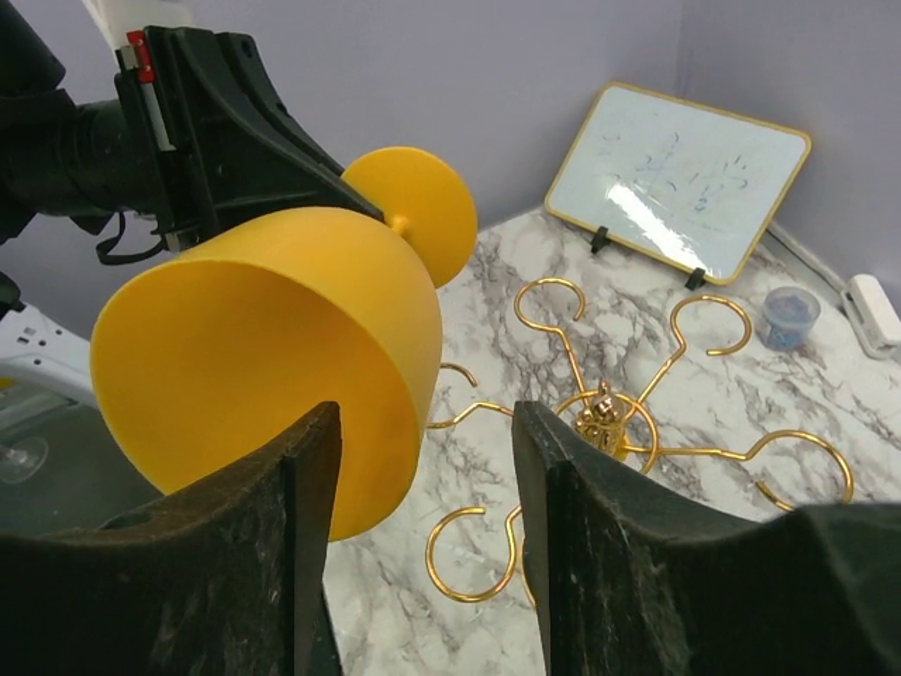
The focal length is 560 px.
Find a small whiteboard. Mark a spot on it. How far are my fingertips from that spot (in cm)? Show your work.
Where the fingertips would meet: pixel (427, 408), depth: about 14.9 cm
Small whiteboard: pixel (683, 179), depth: about 74.8 cm
Ahead = object depth - fingertip depth = 74.8 - 14.9 = 59.9 cm
Right of the fingertips: about 31.9 cm
Down from the fingertips: about -23.7 cm
Total distance = sqrt(ahead^2 + right^2 + down^2) = sqrt(59.9^2 + 31.9^2 + (-23.7)^2) = 71.9 cm
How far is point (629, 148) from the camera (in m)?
0.789
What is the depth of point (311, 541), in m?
0.108
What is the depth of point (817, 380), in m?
0.637
